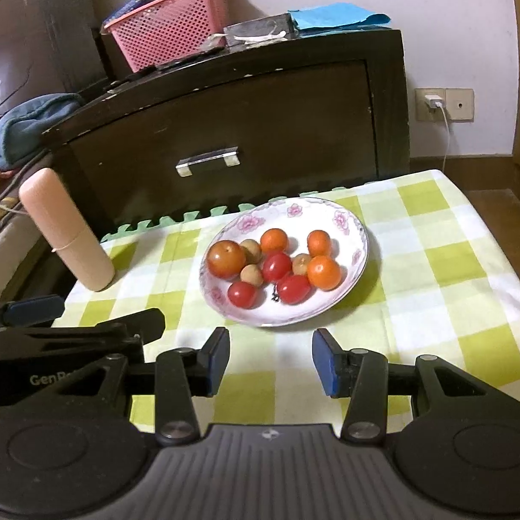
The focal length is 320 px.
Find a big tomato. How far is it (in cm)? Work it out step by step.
Pixel: (226, 259)
Endpoints: (212, 275), (238, 244)
Apparent size = √((238 - 212)² + (275 - 244)²) = 40 px
Actual size ≈ 4.3 cm
Distance = focal length × actual size / apparent size = 320 × 4.3 / 40 = 34.4 cm
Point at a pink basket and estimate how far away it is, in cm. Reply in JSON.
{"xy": [168, 24], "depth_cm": 46.6}
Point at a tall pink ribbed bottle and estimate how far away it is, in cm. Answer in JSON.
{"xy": [68, 231], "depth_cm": 34.4}
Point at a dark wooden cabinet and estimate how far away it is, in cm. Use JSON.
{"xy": [224, 106], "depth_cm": 37.0}
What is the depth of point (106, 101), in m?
0.363
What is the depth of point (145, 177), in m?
0.456
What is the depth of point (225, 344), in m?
0.126
